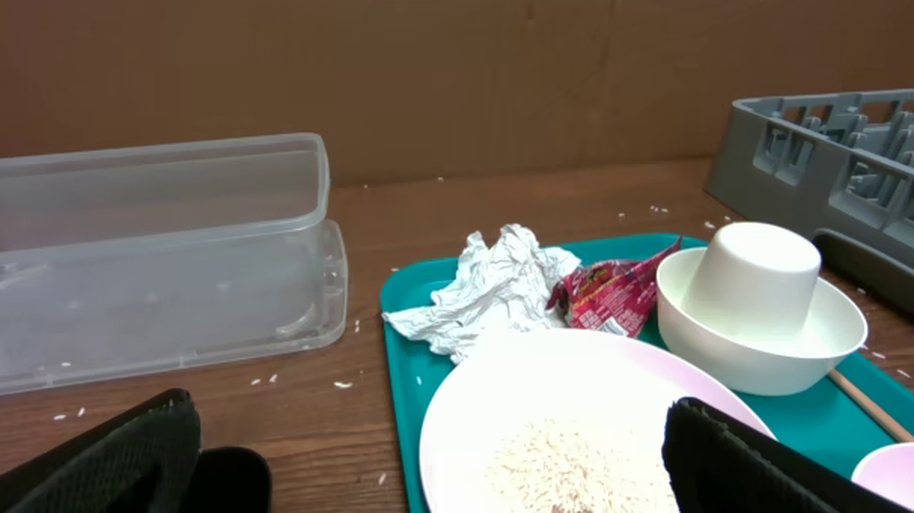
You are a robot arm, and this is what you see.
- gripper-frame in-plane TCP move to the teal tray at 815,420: Right: 23.1 centimeters, then down: 15.2 centimeters.
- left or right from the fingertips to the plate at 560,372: Right.
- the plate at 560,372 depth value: 32.4 centimeters.
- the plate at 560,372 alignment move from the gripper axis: Right: 8.5 centimeters, then down: 14.7 centimeters.
